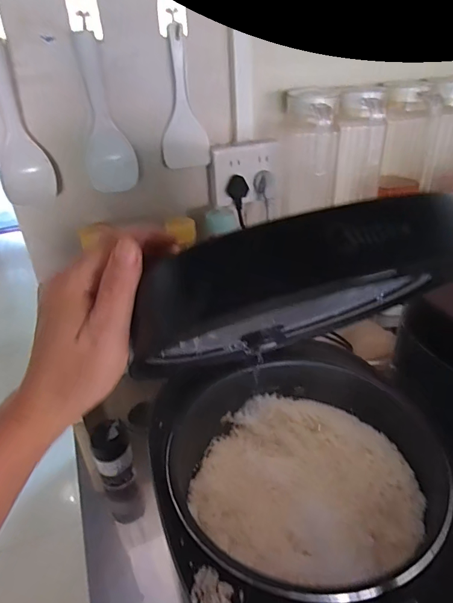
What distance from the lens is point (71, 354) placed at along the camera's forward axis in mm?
226

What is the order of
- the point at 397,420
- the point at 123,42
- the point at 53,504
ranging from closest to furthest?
the point at 397,420
the point at 123,42
the point at 53,504

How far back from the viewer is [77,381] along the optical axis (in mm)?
234

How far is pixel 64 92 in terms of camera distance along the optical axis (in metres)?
0.536

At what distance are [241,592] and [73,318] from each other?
0.686ft

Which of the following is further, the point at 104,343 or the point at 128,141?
the point at 128,141

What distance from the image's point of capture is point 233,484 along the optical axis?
43.2 centimetres

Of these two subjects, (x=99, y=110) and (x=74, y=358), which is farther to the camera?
(x=99, y=110)

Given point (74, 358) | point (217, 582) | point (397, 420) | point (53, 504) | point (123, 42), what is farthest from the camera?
point (53, 504)

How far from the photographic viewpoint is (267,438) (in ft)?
1.521

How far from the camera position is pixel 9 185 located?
0.544 meters

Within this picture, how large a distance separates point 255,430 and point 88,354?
0.282 meters

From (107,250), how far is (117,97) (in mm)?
407

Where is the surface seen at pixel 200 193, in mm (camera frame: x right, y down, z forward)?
(-41, -173, 667)

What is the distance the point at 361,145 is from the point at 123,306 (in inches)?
20.88

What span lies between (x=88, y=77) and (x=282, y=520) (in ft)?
1.831

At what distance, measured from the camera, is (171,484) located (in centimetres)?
33.3

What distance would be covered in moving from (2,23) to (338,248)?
1.676 feet

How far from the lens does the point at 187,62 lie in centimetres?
56.1

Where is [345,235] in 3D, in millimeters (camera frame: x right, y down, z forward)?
(58, -32, 203)

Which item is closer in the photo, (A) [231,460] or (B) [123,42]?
(A) [231,460]

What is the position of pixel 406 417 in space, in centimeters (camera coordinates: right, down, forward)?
(17.1, 11.1, 39.5)

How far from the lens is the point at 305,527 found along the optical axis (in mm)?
388
